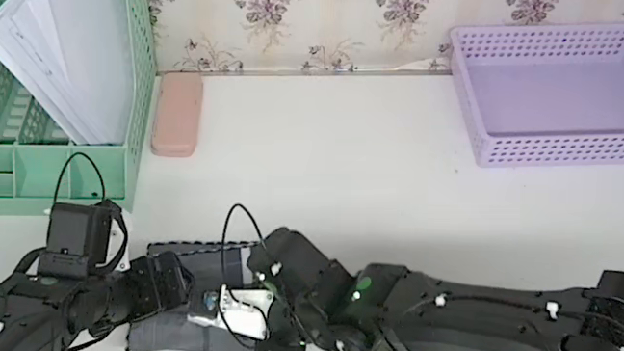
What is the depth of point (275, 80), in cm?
123.8
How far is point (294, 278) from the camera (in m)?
0.675
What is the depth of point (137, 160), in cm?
109.9
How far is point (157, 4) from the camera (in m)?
1.168
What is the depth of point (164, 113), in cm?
116.6
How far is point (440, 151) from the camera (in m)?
1.127
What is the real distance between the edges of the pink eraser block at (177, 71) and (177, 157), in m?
0.179
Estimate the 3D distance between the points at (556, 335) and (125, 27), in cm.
74.6
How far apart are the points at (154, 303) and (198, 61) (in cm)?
57.0
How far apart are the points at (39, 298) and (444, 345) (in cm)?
35.4
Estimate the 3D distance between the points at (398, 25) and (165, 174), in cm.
47.0
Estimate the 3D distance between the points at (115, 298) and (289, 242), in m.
0.214
